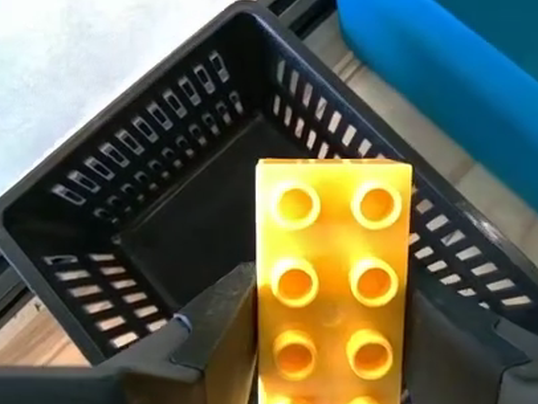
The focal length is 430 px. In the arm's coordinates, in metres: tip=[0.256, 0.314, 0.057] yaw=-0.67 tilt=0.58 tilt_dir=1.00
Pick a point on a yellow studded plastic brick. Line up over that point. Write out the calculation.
Yellow studded plastic brick: at (335, 298)
Going straight down, the gripper lands at: (330, 285)
Gap right in the picture ≈ 0.000 m
Gap up in the picture ≈ -0.004 m
Picture right, in the arm's axes = (cos(yaw), sin(yaw)) = (cos(-0.67), sin(-0.67)) = (0.784, -0.621)
Picture up, in the arm's axes = (-sin(yaw), cos(yaw)) = (0.621, 0.784)
Move = gap right × picture right + gap up × picture up = 0.000 × (0.784, -0.621) + (-0.004) × (0.621, 0.784) = (-0.002, -0.003) m
Goal = tip + move = (0.256, 0.314) + (-0.002, -0.003) = (0.254, 0.311) m
Length of the move = √((-0.002)² + (-0.003)²) = 0.004 m
Lined up before the move (within 0.02 m)? 0.004 < 0.02, so yes
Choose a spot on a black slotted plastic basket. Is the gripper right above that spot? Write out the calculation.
Black slotted plastic basket: at (129, 220)
Going straight down, the gripper lands at: (330, 285)
Gap right in the picture ≈ -0.080 m
Gap up in the picture ≈ 0.030 m
Picture right, in the arm's axes = (cos(yaw), sin(yaw)) = (cos(-0.67), sin(-0.67)) = (0.784, -0.621)
Picture up, in the arm's axes = (-sin(yaw), cos(yaw)) = (0.621, 0.784)
Move = gap right × picture right + gap up × picture up = -0.080 × (0.784, -0.621) + 0.030 × (0.621, 0.784) = (-0.044, 0.073) m
Goal = tip + move = (0.256, 0.314) + (-0.044, 0.073) = (0.212, 0.387) m
Length of the move = √((-0.044)² + 0.073²) = 0.085 m
Lined up (within 0.02 m)? 0.085 ≥ 0.02, so no
